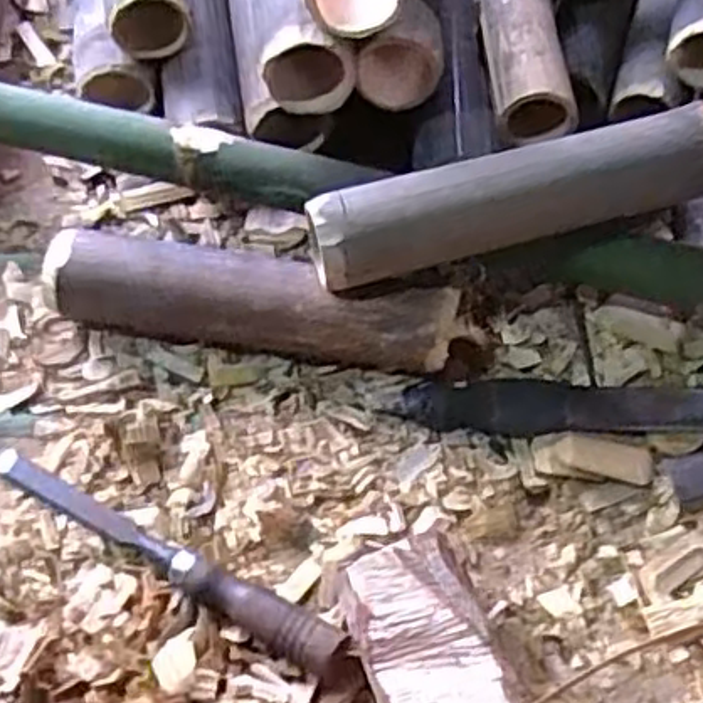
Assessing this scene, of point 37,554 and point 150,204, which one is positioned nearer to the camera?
point 37,554

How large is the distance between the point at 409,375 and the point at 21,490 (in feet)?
0.816

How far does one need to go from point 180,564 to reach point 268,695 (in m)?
0.088

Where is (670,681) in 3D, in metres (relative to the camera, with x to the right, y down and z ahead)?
(0.183, 0.189, 0.536)

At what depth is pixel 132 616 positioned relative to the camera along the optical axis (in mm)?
546

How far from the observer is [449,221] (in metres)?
0.556

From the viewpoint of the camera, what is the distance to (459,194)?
0.553m

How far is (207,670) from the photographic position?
52.6 centimetres

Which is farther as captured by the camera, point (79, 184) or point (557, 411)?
point (79, 184)

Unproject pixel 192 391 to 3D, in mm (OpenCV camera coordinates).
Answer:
(-102, 26, 624)

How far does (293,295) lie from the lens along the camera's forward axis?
0.591 m

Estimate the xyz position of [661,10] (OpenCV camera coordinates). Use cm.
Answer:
(24.9, -27.3, 74.4)

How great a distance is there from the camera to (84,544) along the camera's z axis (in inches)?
22.34

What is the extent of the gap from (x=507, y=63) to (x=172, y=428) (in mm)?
326

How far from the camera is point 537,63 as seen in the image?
0.618 meters

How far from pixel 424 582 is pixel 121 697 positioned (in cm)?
17.7

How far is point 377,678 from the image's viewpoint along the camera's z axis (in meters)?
0.495

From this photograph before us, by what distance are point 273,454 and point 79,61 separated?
33.7 cm

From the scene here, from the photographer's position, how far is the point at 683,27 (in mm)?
670

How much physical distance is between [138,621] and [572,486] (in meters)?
0.270

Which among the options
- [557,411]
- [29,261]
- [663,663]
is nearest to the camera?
[663,663]

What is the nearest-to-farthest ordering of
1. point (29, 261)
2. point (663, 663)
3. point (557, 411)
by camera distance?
point (663, 663), point (557, 411), point (29, 261)

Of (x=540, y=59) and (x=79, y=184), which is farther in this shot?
(x=79, y=184)
